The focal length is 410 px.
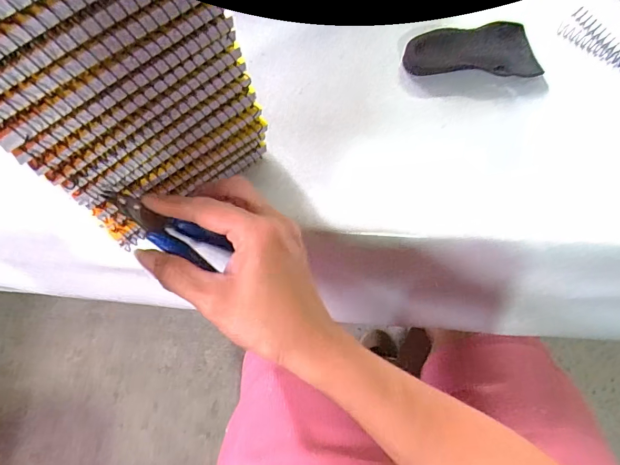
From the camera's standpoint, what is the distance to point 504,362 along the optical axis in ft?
1.46

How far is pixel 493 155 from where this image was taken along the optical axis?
342 millimetres

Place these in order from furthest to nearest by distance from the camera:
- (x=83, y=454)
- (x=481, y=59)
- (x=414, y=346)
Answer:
(x=83, y=454) > (x=414, y=346) > (x=481, y=59)

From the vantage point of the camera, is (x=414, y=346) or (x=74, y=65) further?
(x=414, y=346)

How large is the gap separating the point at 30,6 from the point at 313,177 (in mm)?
204

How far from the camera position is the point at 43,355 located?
100.5cm

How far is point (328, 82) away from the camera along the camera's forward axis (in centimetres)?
35.4

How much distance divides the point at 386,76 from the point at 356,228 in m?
0.15

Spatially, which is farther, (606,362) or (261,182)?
(606,362)

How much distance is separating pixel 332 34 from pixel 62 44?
0.25 metres

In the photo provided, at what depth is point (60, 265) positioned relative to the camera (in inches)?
18.13

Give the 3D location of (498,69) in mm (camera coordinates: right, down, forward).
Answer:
(163, -141, 352)

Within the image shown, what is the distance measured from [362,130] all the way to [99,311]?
958 mm

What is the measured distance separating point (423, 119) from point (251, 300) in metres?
0.23

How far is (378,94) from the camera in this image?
351 millimetres

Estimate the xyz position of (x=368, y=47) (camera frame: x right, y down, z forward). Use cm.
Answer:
(5.2, -16.6, 36.6)

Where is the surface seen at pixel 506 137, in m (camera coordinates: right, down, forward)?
(0.167, -0.081, 0.348)

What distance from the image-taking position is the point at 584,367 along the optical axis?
1071 millimetres

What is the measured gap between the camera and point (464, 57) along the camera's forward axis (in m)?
0.35

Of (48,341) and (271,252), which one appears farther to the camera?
(48,341)

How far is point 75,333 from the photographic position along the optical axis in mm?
1026

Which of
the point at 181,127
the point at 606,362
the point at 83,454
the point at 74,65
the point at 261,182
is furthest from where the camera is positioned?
the point at 606,362
